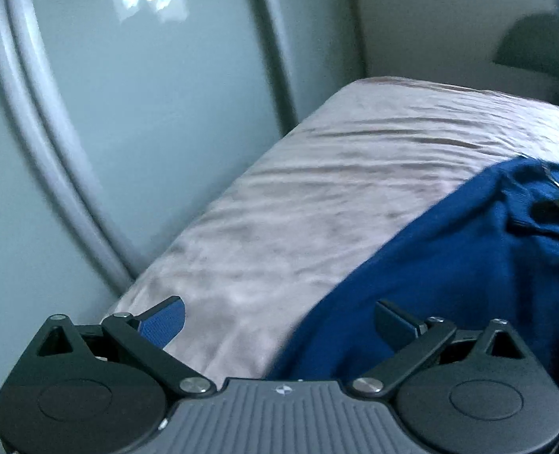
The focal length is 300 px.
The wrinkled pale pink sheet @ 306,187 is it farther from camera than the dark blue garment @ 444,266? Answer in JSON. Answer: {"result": true}
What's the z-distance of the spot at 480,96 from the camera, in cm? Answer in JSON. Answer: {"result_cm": 53.2}
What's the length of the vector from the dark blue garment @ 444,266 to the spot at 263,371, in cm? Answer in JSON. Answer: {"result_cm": 16.0}
